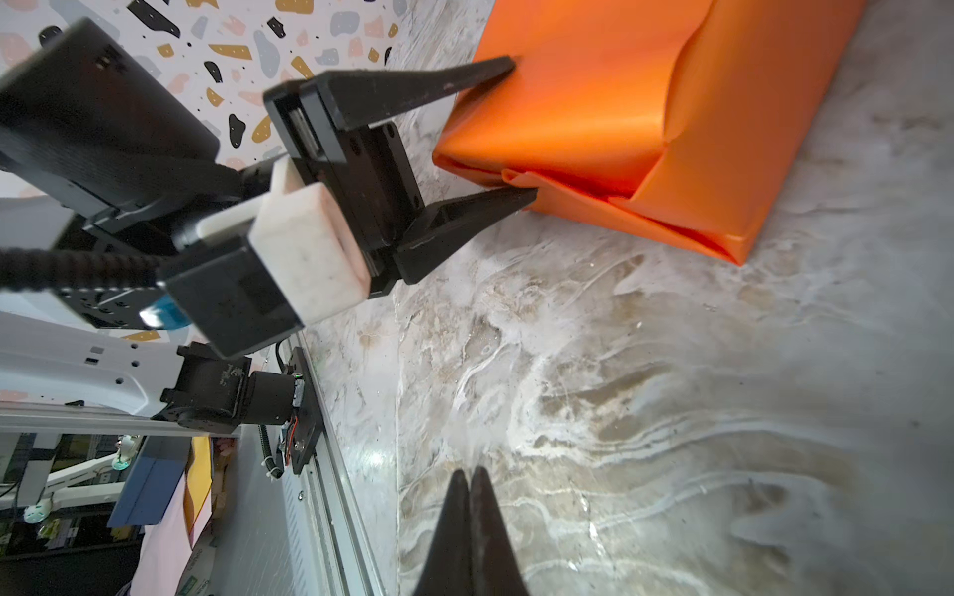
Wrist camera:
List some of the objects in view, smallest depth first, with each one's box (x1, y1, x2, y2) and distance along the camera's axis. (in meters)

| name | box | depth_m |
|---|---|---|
| pink paper sheet | [130, 474, 211, 596] | 0.620 |
| yellow paper sheet | [183, 437, 212, 544] | 0.650 |

